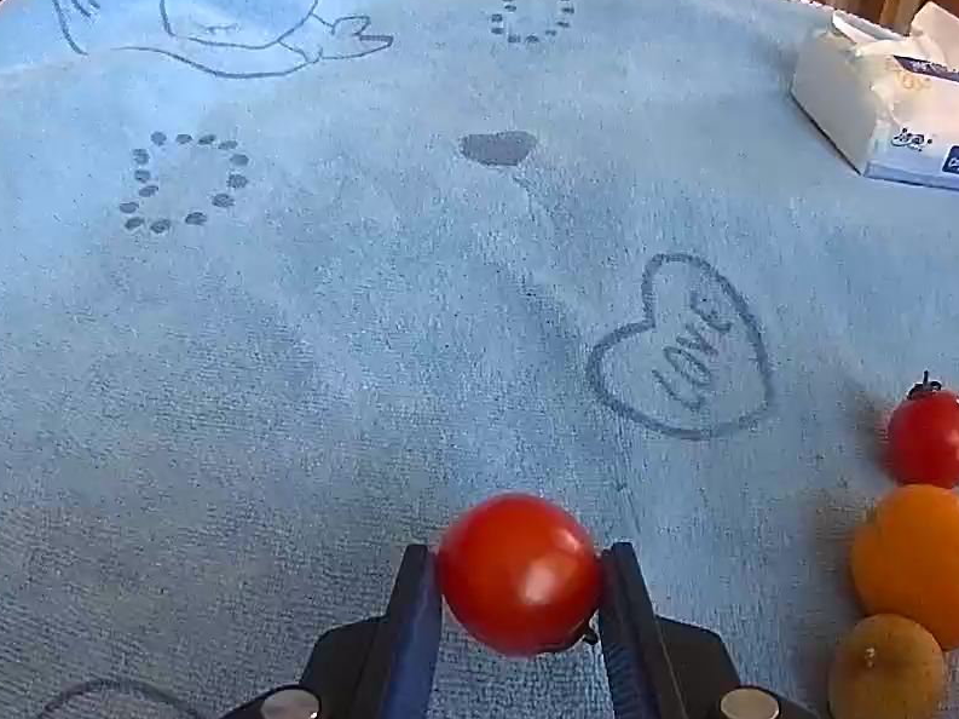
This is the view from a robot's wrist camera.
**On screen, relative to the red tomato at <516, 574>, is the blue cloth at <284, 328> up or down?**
up

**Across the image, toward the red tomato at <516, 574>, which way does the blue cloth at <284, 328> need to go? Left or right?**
right

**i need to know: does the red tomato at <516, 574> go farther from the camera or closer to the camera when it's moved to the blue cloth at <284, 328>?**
farther

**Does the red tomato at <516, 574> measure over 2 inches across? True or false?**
false

